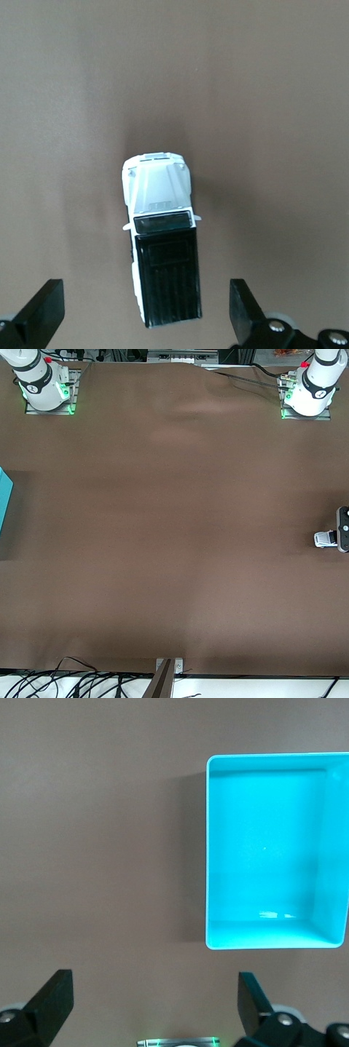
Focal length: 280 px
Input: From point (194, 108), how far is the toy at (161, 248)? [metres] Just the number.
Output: 0.115
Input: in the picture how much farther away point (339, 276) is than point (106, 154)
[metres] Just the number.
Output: 0.057
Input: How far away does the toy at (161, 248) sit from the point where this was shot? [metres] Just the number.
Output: 0.189
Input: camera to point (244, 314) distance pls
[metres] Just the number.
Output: 0.119
